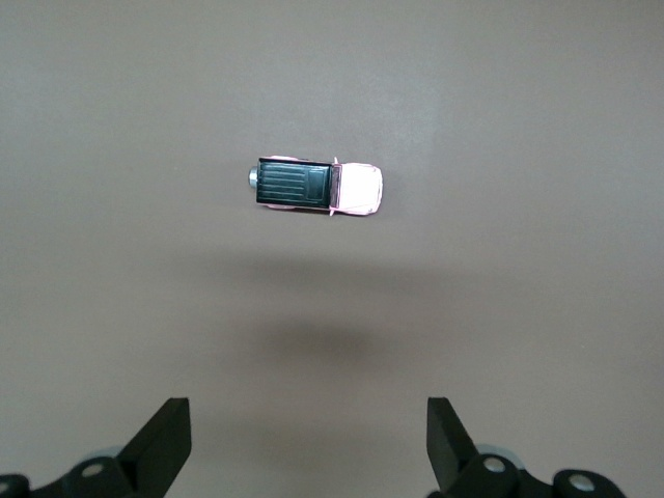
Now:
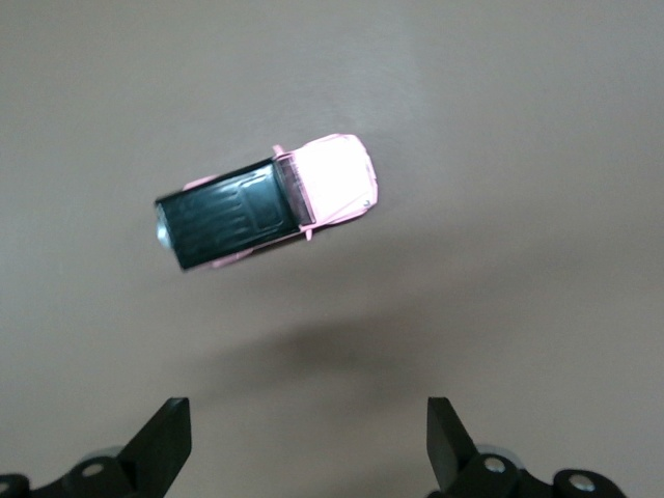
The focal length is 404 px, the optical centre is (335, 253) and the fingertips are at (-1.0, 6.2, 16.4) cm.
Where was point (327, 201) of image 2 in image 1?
[348, 199]
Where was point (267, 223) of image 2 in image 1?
[313, 197]
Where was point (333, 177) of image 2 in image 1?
[358, 188]
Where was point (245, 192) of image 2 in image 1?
[309, 175]
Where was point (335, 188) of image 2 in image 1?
[356, 193]
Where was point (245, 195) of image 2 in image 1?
[308, 177]
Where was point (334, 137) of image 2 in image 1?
[368, 166]
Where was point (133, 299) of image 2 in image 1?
[210, 205]
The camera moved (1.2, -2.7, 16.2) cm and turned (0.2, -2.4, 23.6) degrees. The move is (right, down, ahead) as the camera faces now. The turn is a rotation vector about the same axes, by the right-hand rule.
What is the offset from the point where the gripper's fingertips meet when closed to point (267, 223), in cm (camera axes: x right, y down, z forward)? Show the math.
In image 1: (313, 197)
Lens distortion: small
With the camera's turn undone = (313, 197) rotated by (-0.2, 2.4, -23.6) degrees = (309, 209)
Parallax in x = 309 − 267 = 42 px
Pixels from centre = 309 − 335 = -26 px
Depth = (focal length × move right − pixels from centre × move ahead) ÷ parallax = (404 × 1.2 − (-26) × 16.2) ÷ 42 = (484.8 − (-421.2)) ÷ 42 = 906 ÷ 42 = 21.6 cm
Right of the camera = (x − centre x) × depth ÷ focal length = (267 − 335) × 21.6 ÷ 404 = -3.6 cm
Down from the camera = (y − centre y) × depth ÷ focal length = (223 − 253) × 21.6 ÷ 404 = -1.6 cm
From the fingertips = (right, down, depth) − fingertips = (-3.6, -1.6, 21.6) − (-1.0, 6.2, 16.4) = (-2.6, -7.8, 5.2) cm
Between the fingers? no
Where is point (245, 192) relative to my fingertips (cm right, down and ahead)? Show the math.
In image 1: (309, 175)
Lens distortion: small
With the camera's turn undone = (309, 175) rotated by (-0.2, 2.4, -23.6) degrees = (297, 190)
Parallax in x = 297 − 245 = 52 px
Pixels from centre = 297 − 335 = -38 px
Depth = (focal length × move right − pixels from centre × move ahead) ÷ parallax = (404 × 1.2 − (-38) × 16.2) ÷ 52 = (484.8 − (-615.6)) ÷ 52 = 1100.4 ÷ 52 = 21.2 cm
Right of the camera = (x − centre x) × depth ÷ focal length = (245 − 335) × 21.2 ÷ 404 = -4.7 cm
Down from the camera = (y − centre y) × depth ÷ focal length = (192 − 253) × 21.2 ÷ 404 = -3.2 cm
From the fingertips = (right, down, depth) − fingertips = (-4.7, -3.2, 21.2) − (-1.0, 6.2, 16.4) = (-3.7, -9.4, 4.8) cm
Between the fingers? no
